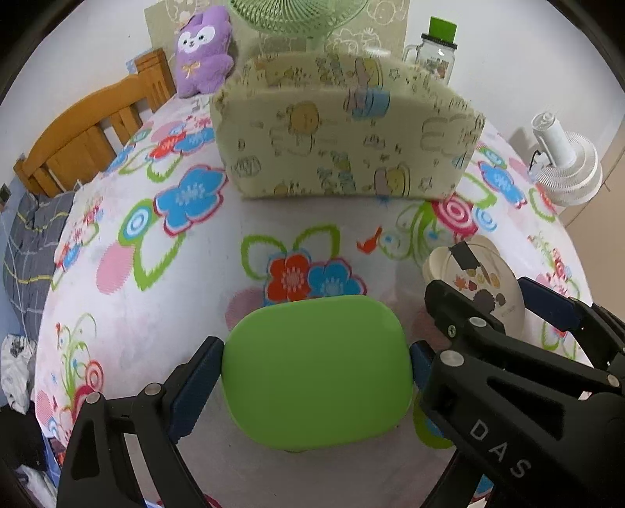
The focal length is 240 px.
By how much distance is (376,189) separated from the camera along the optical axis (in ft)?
0.61

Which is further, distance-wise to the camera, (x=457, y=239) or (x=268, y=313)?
(x=457, y=239)

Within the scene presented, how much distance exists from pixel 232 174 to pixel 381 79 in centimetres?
20.7

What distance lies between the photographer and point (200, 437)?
0.378ft

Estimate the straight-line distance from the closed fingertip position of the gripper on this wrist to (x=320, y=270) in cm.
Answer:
5.4

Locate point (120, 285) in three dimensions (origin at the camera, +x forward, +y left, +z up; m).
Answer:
(0.163, 0.175, -0.011)

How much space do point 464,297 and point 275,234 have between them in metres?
0.14

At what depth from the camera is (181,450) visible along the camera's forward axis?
0.357ft

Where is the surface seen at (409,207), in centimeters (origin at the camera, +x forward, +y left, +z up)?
(19.7, -8.4, 5.9)

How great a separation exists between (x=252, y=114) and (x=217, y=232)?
10.0 cm

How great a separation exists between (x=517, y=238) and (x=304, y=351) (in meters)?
0.25

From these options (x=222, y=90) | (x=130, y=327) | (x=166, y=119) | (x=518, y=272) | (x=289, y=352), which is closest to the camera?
(x=289, y=352)

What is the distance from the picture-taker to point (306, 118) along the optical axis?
12.6 cm

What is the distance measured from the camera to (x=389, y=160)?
158 mm

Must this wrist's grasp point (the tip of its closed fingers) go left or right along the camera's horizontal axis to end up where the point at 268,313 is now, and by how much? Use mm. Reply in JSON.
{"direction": "left", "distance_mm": 22}

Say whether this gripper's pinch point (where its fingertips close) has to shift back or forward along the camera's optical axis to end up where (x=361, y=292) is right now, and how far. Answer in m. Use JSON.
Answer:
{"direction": "forward", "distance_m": 0.031}

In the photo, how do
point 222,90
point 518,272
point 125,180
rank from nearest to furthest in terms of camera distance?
point 222,90
point 518,272
point 125,180

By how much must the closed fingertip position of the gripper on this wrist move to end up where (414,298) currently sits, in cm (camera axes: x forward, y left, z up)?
(2.9, -7.0, 1.7)

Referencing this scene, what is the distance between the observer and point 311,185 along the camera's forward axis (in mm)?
185

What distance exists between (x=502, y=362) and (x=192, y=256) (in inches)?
8.06

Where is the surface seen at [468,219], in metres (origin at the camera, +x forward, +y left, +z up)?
(0.194, -0.148, 0.052)

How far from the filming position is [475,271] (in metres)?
0.12

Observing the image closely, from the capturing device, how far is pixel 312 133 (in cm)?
13.7

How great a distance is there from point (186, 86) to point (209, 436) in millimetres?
573

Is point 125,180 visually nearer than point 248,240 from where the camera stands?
No

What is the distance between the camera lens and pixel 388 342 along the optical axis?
0.10 metres
